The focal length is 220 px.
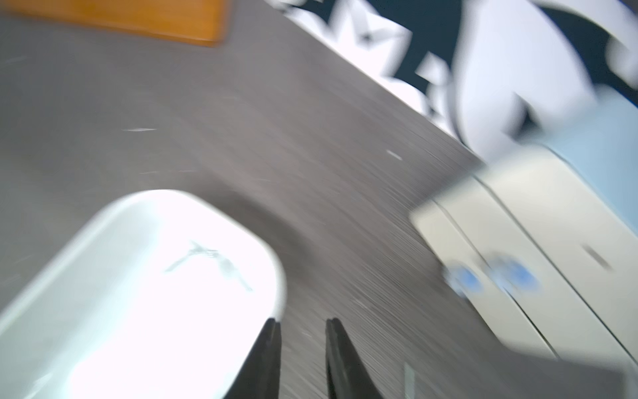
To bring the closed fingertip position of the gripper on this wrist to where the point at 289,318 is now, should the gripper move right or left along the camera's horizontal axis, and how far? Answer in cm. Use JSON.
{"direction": "left", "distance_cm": 2.1}

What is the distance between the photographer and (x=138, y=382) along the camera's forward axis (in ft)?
0.637

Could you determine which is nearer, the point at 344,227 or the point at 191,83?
the point at 344,227

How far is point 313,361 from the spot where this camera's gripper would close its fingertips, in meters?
0.164

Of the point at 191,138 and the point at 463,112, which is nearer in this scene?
the point at 191,138

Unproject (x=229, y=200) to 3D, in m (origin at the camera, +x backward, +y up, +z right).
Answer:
(-0.269, 0.001, -0.095)

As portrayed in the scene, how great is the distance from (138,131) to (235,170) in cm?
12.7

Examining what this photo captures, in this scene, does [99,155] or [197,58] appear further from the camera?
[197,58]

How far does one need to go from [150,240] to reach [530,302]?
37.6 centimetres

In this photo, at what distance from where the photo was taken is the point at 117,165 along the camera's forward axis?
25.9cm

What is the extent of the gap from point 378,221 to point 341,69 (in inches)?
10.19

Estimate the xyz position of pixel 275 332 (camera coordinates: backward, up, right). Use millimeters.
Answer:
(-84, -46, -12)

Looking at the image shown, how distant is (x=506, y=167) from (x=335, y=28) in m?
0.358

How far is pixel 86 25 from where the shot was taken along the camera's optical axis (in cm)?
32.0

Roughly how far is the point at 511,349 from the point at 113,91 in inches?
22.97

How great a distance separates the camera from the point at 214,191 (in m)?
0.270

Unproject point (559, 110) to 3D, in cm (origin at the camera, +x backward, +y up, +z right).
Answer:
(-30.6, 11.6, 34.5)

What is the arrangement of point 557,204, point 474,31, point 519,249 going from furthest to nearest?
point 474,31 → point 519,249 → point 557,204

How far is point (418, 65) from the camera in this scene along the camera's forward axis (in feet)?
1.195

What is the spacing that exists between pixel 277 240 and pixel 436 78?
34.9 cm

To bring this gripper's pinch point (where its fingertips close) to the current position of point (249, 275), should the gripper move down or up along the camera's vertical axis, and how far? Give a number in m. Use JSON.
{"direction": "down", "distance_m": 0.023}

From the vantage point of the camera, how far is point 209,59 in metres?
0.341

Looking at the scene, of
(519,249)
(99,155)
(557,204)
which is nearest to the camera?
(557,204)

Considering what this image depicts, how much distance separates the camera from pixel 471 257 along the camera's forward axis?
24.2cm

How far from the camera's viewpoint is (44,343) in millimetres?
175

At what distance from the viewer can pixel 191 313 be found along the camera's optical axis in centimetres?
22.0

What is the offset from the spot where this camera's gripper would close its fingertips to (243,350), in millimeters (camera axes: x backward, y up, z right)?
(-121, -84, -63)
